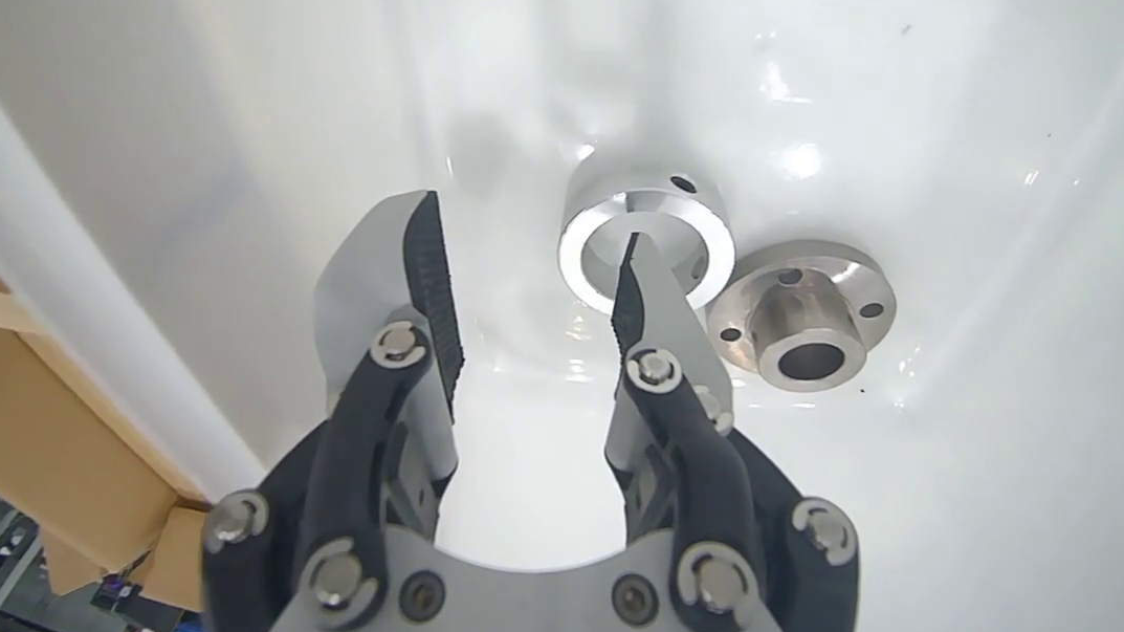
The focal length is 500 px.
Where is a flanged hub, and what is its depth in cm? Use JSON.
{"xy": [806, 326], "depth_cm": 14.7}
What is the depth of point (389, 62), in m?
0.134
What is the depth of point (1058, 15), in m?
0.103
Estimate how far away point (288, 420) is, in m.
0.183
